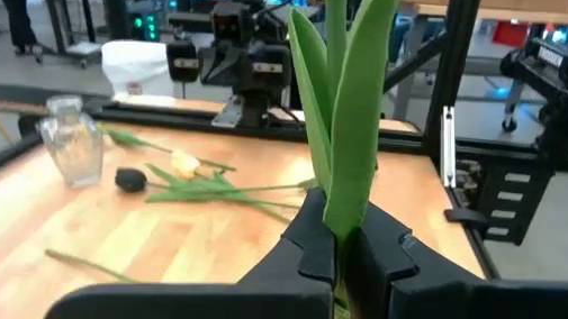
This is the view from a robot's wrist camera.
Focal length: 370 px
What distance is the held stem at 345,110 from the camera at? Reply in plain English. About 3.1 inches.
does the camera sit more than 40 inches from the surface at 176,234 No.
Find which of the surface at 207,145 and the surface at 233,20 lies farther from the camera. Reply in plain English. The surface at 207,145 is deeper.
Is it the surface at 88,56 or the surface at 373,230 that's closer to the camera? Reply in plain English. The surface at 373,230 is the nearer one.
